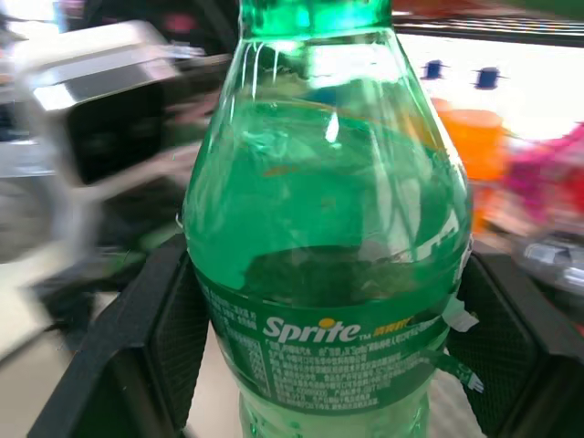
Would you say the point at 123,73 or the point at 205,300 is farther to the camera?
the point at 123,73

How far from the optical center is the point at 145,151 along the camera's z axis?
0.126 meters

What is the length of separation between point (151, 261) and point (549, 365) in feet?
0.237

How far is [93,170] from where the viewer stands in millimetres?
117

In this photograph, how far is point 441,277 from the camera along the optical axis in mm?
63

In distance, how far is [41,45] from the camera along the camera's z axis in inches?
4.03

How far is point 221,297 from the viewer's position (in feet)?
0.210

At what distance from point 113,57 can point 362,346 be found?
4.28 inches

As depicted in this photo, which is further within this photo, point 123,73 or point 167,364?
point 123,73

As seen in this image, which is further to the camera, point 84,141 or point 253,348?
point 84,141

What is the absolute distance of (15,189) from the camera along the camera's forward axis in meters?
0.173

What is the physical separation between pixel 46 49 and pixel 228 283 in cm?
9.3

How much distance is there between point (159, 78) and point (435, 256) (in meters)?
0.104

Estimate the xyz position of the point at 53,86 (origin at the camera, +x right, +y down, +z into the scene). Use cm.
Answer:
(-6.5, -3.7, 9.9)

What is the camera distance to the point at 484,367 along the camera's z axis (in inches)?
2.68

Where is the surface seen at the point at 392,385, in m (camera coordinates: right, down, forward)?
(0.020, 0.032, 0.068)

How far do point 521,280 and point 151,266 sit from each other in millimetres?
71

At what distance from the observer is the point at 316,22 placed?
0.060 metres

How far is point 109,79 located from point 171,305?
0.257 ft

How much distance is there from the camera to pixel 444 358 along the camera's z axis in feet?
0.240

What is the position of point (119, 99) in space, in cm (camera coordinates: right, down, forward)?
(-5.1, -3.6, 10.8)
